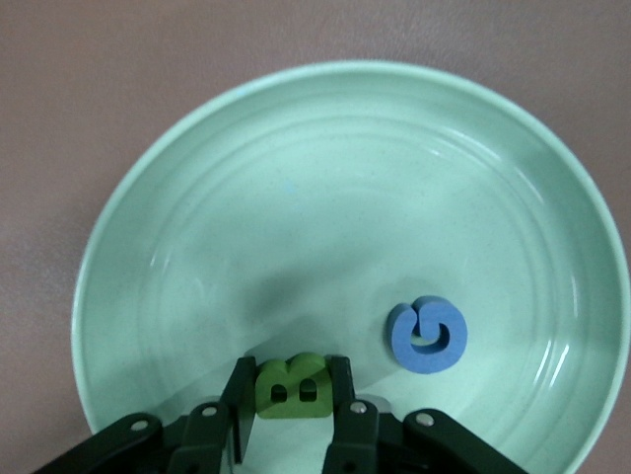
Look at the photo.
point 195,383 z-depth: 157 mm.
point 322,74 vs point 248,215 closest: Point 322,74.
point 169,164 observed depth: 126 mm.
